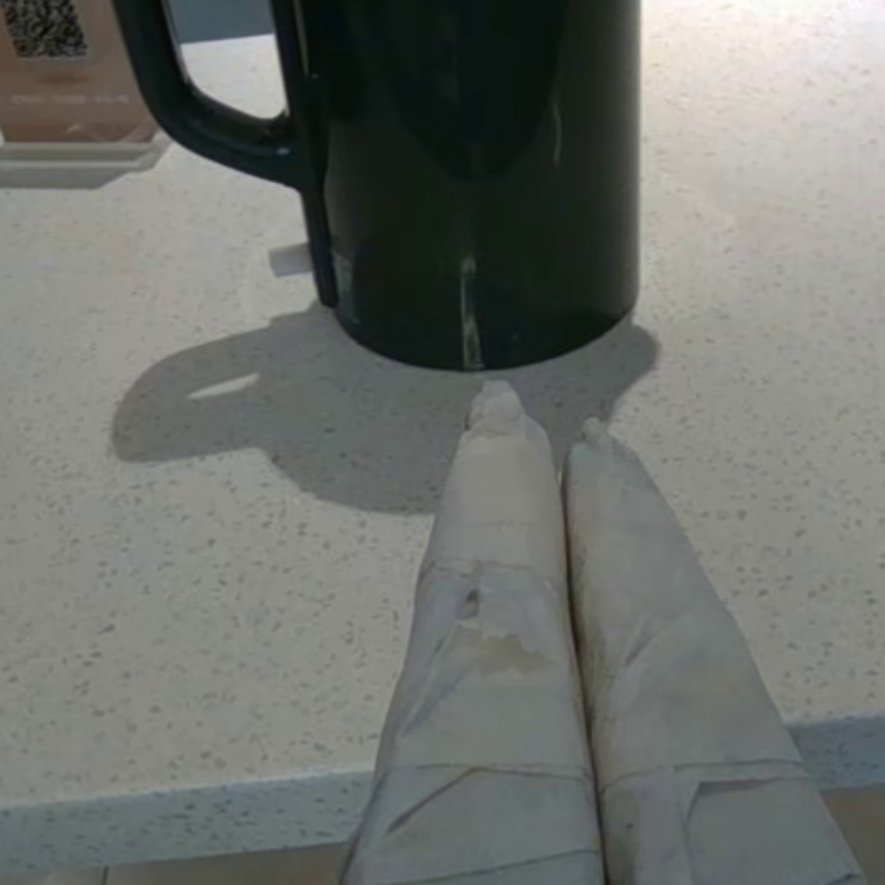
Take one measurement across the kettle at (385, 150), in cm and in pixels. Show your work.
Physical size ~ 17.2 cm
Edge pixels: (190, 150), (639, 150)
Size in the image = 639 - 190 = 449 px
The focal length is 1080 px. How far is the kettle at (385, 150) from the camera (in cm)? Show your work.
Depth = focal length * physical size / size in the image = 1080 * 17.2 / 449 = 41.4 cm
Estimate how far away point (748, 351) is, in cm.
44.3
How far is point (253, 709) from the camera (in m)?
0.33
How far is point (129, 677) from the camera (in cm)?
34.3
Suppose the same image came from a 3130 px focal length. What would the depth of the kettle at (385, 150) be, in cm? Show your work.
Depth = focal length * physical size / size in the image = 3130 * 17.2 / 449 = 119.9 cm
